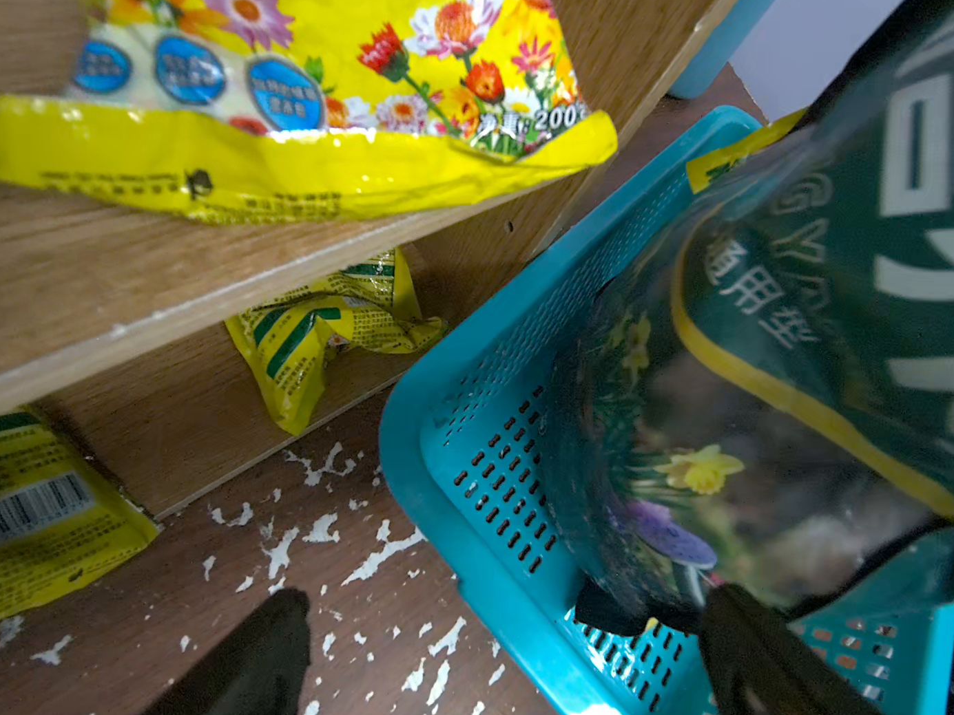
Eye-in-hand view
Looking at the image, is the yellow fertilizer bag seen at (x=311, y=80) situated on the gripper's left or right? left
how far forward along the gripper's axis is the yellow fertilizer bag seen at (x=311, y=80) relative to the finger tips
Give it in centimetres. ~3.8 centimetres
